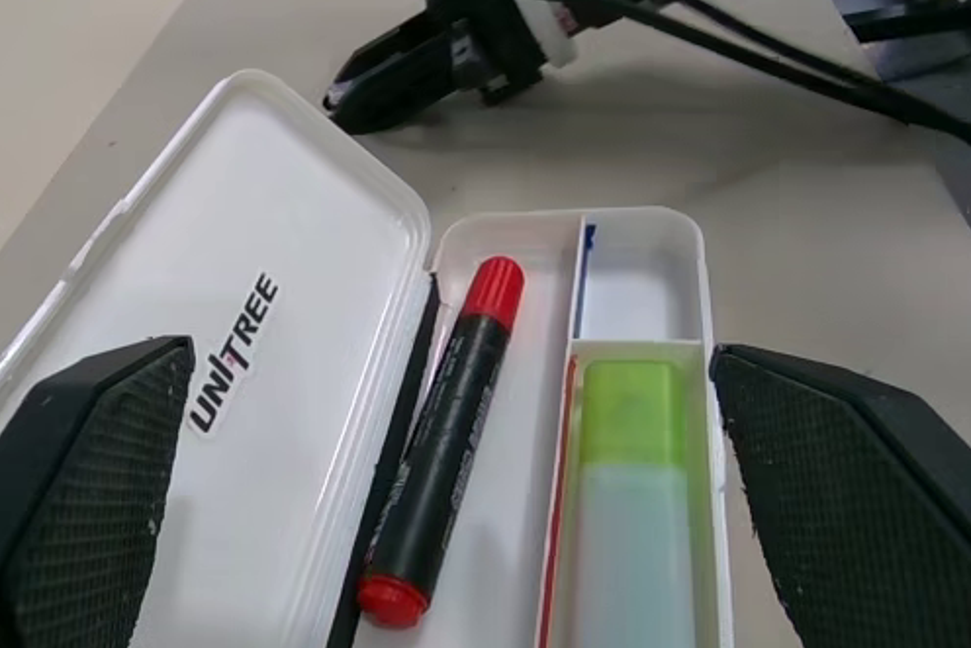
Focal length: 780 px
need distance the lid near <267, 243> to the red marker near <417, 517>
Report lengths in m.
0.092
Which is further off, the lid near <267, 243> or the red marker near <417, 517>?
lid
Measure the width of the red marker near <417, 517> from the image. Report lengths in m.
0.017
